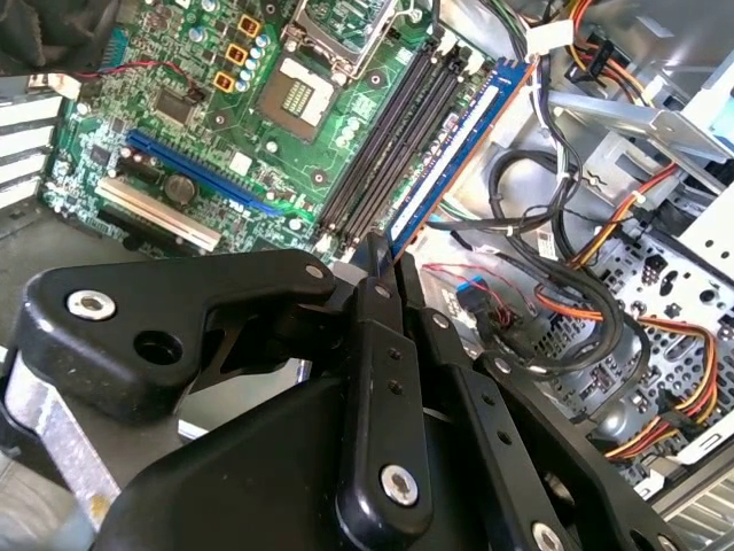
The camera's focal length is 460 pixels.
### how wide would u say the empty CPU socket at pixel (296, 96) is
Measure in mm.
Roughly 43 mm.

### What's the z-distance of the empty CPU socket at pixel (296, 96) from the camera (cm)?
I'd say 29.6 cm.

